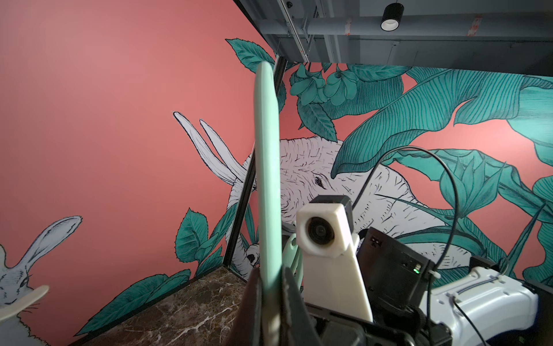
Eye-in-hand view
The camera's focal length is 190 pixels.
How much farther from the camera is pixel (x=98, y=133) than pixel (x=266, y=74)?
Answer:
33.3 cm
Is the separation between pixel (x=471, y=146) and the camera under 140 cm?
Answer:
yes
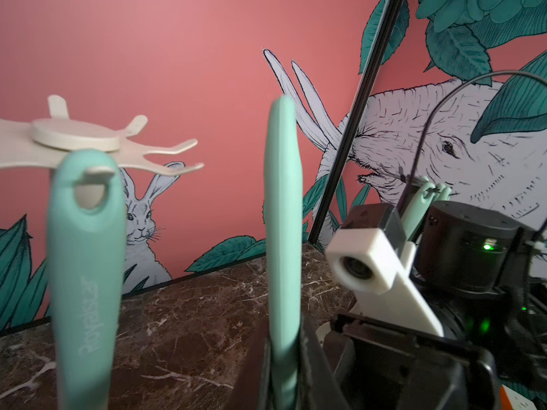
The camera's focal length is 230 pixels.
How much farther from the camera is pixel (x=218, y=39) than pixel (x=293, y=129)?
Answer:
39.1 cm
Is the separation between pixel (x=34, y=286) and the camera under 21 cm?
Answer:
no
